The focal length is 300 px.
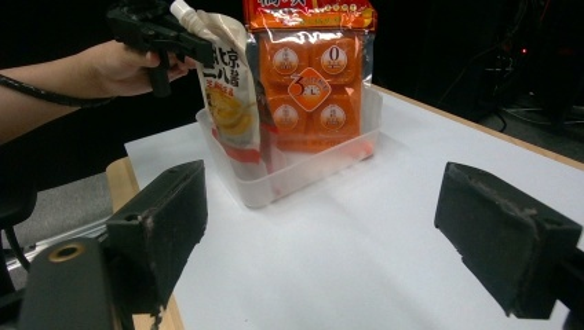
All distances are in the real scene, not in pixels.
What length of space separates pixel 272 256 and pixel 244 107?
159 millimetres

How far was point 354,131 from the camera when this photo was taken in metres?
0.44

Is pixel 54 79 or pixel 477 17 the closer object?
pixel 54 79

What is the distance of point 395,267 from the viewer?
0.29m

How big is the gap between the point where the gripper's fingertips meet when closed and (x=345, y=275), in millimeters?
211

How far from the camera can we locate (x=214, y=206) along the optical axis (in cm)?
38.6

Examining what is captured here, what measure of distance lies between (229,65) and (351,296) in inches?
9.91

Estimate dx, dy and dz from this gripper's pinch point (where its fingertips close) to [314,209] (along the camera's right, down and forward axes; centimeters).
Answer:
(2.0, 4.9, 25.6)

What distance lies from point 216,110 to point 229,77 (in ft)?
0.15

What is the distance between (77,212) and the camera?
134.8cm

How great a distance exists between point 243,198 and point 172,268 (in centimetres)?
30.4

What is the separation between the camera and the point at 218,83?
32.1 centimetres

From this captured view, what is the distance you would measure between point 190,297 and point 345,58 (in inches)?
13.72

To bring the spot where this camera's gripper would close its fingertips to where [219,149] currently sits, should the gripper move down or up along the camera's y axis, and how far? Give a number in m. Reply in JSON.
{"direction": "up", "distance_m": 0.026}

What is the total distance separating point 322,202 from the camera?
1.238ft

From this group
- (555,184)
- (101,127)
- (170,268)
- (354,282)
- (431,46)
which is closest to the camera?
(170,268)

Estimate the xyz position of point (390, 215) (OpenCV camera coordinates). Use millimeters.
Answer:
(116, 60, 351)

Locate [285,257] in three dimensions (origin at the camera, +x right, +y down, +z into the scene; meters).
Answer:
(-0.006, 0.098, 0.314)

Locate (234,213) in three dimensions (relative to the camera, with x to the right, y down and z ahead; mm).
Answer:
(-70, 62, 373)

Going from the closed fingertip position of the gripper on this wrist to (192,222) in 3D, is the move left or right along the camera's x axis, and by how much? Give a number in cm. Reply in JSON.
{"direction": "left", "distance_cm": 3.4}

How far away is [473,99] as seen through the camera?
1.51 meters

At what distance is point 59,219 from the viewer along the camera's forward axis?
4.334 feet

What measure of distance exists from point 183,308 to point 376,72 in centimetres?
162.4

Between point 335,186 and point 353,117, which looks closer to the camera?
point 335,186

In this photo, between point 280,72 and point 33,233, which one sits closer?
point 280,72

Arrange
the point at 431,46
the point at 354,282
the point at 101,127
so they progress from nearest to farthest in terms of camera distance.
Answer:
1. the point at 354,282
2. the point at 101,127
3. the point at 431,46

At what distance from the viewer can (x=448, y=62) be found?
1.44 m
